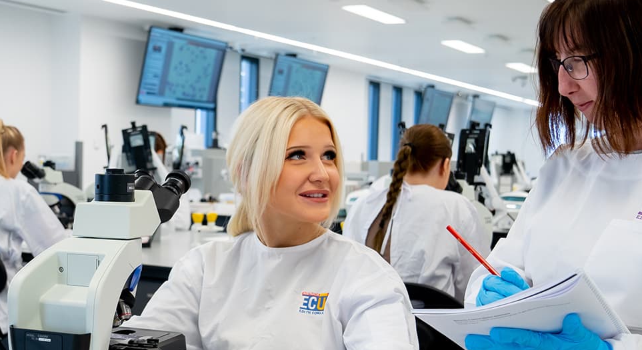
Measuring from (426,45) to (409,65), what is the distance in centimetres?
177

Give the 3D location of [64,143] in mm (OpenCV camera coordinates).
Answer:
(-2678, -342, 8466)

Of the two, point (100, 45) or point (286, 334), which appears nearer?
point (286, 334)

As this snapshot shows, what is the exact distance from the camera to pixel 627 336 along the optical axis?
123 centimetres

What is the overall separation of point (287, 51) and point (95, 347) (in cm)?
1005

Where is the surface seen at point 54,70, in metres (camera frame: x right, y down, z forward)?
(-2.82, -1.11, 8.61)

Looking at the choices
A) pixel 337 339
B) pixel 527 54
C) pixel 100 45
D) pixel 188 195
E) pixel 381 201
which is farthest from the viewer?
pixel 527 54

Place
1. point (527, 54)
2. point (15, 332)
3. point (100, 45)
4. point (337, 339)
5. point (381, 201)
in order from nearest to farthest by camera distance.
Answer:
point (15, 332), point (337, 339), point (381, 201), point (100, 45), point (527, 54)

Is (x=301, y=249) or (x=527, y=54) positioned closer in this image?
(x=301, y=249)

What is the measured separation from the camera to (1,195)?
3.66 meters

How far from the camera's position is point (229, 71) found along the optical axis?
35.6ft

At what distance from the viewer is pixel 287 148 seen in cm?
161

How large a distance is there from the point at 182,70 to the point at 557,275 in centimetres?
831

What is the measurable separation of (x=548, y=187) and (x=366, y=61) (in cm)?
1043

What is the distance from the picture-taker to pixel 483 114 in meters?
17.7

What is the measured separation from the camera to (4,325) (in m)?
3.47

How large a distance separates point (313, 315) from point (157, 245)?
2709mm

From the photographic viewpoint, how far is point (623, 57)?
4.47 feet

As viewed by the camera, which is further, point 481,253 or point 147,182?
point 481,253

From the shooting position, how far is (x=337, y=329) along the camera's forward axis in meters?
1.55

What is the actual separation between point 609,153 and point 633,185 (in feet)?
0.23

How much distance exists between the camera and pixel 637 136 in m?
1.43

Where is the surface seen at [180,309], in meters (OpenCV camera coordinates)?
(-0.28, 0.27, 1.63)
